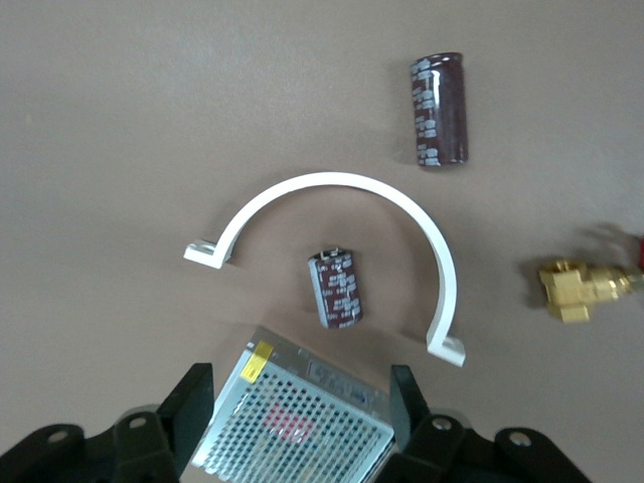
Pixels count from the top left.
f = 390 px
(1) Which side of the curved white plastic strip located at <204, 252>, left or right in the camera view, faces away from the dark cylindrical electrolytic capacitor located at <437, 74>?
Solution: left
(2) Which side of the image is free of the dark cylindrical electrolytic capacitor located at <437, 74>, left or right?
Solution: left
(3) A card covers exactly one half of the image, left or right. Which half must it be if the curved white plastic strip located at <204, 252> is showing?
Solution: right
